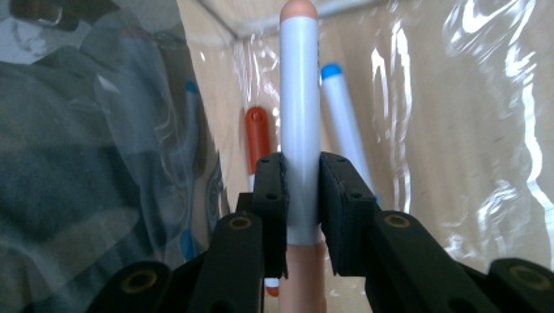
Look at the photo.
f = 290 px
Depth check: which is nearer the camera, the blue marker at (342,124) or the grey marker at (298,98)? Answer in a sentence.

The nearer one is the grey marker.

How far does the camera sit from the red marker at (258,137)? Answer in a sentence.

It's roughly 0.194 m from the lens.

How far back from the lens is the spot at pixel (183,48)? Tell me briefly.

Close to 0.221 m.

closest to cam between the spot at pixel (311,287) and the spot at pixel (154,184)? Answer in a sentence.

The spot at pixel (311,287) sits closer.

Who is nearer to the camera, the spot at pixel (128,187) or the spot at pixel (508,43)? Tell me briefly.

Going with the spot at pixel (508,43).

Next, the distance between the blue marker at (342,124) and the grey marker at (298,98). Tell me briefly.

~0.076 m

Which sits in front relative to the camera, the spot at pixel (545,179) or the spot at pixel (115,103)? Answer in a sentence.

The nearer one is the spot at pixel (545,179).

Can you estimate how far the spot at pixel (115,103) is from the red marker at (258,137)? Tell me briefly.

approx 0.158 m

